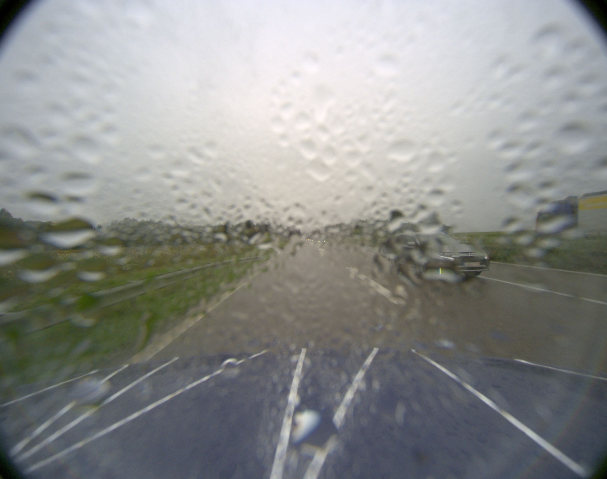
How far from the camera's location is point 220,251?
23154 millimetres

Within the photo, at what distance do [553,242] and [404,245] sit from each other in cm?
687

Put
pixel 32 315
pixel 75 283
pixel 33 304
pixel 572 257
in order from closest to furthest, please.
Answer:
pixel 32 315, pixel 33 304, pixel 572 257, pixel 75 283

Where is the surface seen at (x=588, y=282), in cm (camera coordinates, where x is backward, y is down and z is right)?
(-660, 127, 877)

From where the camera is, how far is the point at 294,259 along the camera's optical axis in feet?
56.8

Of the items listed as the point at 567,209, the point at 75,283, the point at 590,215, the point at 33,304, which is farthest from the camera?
the point at 567,209

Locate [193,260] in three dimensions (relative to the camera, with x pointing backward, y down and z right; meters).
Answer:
(-18.26, 1.59, -9.54)

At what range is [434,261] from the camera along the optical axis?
8949 millimetres

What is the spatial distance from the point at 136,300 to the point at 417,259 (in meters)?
9.43

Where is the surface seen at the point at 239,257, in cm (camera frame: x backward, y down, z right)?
(-2243, 164, -684)

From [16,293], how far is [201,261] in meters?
11.5

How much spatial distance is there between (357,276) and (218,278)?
5.86 metres

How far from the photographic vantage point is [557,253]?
8.77 metres

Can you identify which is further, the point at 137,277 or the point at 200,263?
the point at 200,263

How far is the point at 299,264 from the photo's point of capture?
528 inches

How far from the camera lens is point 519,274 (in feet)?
26.5

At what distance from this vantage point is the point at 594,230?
1369cm

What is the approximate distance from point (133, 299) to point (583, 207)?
24434mm

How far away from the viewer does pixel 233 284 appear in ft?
26.6

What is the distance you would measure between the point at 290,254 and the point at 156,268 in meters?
12.3

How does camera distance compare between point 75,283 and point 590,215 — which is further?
point 590,215

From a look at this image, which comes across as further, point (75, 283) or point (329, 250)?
point (329, 250)

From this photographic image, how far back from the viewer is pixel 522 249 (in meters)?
10.8
